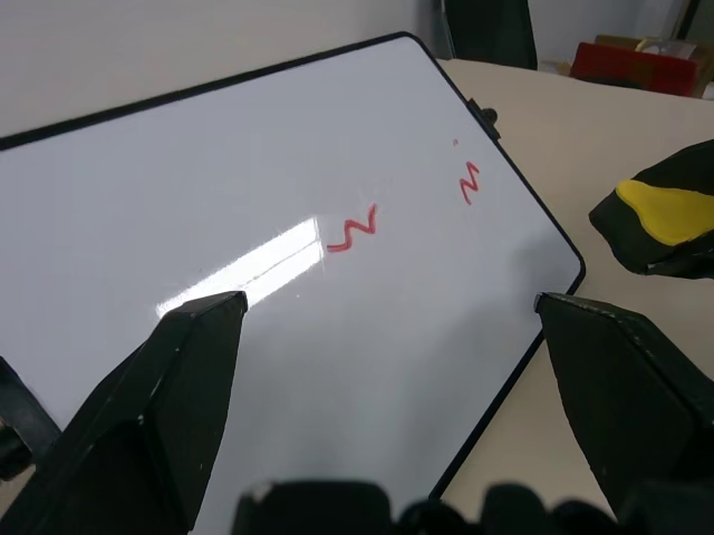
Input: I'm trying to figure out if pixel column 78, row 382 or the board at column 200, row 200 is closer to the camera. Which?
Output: Pixel column 78, row 382
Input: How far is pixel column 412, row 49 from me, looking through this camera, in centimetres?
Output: 28.3 cm
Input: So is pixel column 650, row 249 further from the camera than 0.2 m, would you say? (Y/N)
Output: N
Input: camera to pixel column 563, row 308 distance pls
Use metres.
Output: 0.094 m
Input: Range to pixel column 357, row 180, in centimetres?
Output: 21.8 cm
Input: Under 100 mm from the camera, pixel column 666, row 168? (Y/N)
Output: N
